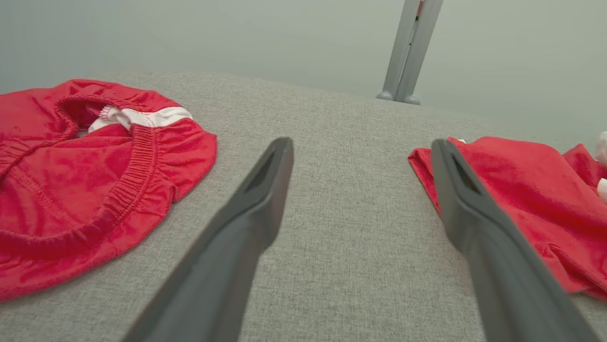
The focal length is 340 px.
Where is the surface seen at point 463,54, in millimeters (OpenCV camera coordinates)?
(348, -253, 670)

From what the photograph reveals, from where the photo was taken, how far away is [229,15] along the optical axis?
2.185 feet

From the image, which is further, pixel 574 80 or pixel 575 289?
pixel 574 80

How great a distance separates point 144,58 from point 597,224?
0.81 meters

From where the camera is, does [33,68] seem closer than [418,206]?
No

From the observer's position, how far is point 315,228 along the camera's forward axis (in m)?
0.24

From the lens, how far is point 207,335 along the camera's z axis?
0.06 meters

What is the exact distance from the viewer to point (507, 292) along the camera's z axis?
0.06m

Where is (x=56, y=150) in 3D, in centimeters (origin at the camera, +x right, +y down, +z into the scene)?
(-17.6, -1.5, 26.1)

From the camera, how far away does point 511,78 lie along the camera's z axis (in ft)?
2.27

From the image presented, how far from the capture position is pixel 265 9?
0.65 meters

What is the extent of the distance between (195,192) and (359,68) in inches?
21.71

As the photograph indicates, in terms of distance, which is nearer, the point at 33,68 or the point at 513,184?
the point at 513,184

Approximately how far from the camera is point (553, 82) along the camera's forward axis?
0.69 meters

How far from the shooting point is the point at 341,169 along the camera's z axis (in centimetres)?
29.2

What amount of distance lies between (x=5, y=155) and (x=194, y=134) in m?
0.12

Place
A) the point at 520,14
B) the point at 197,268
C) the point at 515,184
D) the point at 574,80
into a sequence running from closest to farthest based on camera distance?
the point at 197,268
the point at 515,184
the point at 520,14
the point at 574,80

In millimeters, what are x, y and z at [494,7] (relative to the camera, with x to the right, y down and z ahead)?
(388, -333, 603)

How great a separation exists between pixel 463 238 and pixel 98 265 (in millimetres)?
204

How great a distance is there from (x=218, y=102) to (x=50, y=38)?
587 millimetres

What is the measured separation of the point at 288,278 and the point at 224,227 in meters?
0.15

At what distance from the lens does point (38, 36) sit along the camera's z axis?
2.347 ft

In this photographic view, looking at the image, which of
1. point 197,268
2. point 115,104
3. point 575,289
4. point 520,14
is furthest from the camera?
point 520,14
